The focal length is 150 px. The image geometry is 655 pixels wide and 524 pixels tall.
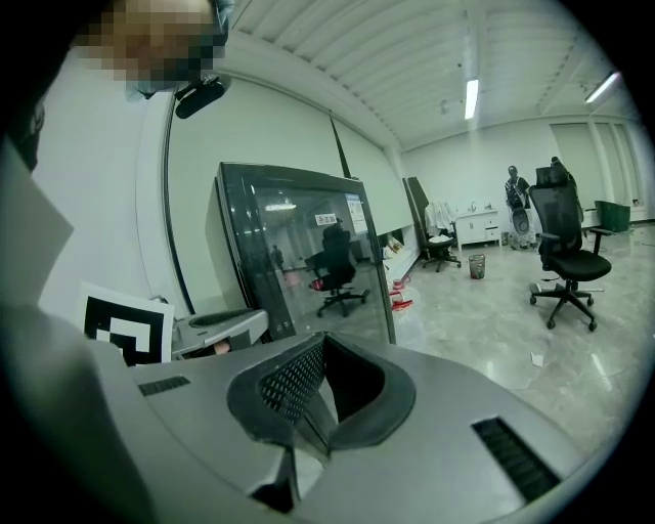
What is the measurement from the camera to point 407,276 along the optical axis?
2436 millimetres

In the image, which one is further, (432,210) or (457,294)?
(432,210)

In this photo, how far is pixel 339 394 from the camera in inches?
3.25

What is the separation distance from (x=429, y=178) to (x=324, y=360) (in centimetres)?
457.5

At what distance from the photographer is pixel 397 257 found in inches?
98.43

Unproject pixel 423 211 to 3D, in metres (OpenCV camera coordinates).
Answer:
(2.040, -1.005, 2.944)

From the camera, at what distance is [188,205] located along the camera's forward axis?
2.126 ft

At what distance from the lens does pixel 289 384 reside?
0.223ft

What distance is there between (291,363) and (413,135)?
4.871 meters

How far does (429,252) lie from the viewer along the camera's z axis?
294.5 centimetres

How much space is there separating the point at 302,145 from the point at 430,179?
3530mm

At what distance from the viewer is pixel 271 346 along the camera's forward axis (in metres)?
0.085

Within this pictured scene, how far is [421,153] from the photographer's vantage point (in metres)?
3.239

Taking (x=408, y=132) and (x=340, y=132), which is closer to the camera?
(x=340, y=132)

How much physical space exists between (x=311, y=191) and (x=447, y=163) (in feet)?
14.872

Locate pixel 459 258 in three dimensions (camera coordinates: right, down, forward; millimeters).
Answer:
(2562, 6, 2501)

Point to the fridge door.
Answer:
(298,246)

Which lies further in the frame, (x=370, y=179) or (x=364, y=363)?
(x=370, y=179)
